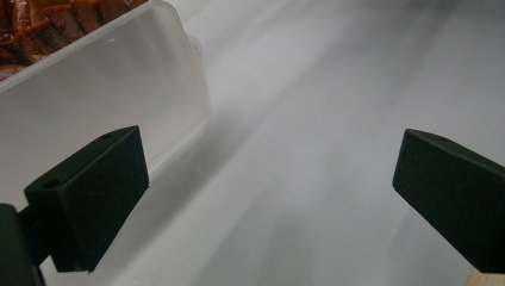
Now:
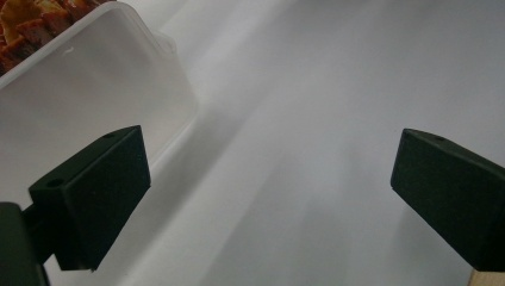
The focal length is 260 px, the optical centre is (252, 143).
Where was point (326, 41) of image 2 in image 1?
[340, 61]
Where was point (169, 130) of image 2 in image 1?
[182, 129]
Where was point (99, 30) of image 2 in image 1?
[138, 27]
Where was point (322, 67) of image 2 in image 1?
[334, 86]
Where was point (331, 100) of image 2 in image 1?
[341, 119]
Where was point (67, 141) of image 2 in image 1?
[90, 129]
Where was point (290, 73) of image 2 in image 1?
[303, 87]
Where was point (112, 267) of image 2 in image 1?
[112, 258]
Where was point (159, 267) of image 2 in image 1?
[160, 262]
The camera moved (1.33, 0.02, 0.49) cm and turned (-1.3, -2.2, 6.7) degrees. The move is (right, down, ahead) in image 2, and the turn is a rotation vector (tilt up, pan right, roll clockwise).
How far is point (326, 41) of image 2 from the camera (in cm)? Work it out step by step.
Same point in image 1: (340, 61)
Lens distortion: small
With the camera's turn undone = (340, 61) rotated by (1.3, 2.2, -6.7) degrees = (341, 43)
Shift in x = 341 - 326 = 15 px
Pixels from centre = 341 - 252 = 89 px
Depth = (focal length * move right - pixels from centre * move ahead) / shift = (260 * 1.33 - 89 * 0.49) / 15 = (345.8 - 43.61) / 15 = 302.19 / 15 = 20.1 cm
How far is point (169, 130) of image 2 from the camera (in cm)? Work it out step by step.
Same point in image 1: (182, 129)
Lens distortion: small
With the camera's turn undone = (182, 129) rotated by (1.3, 2.2, -6.7) degrees = (191, 131)
Shift in x = 191 - 169 = 22 px
Pixels from centre = 191 - 252 = -61 px
Depth = (focal length * move right - pixels from centre * move ahead) / shift = (260 * 1.33 - (-61) * 0.49) / 22 = (345.8 - (-29.89)) / 22 = 375.69 / 22 = 17.1 cm
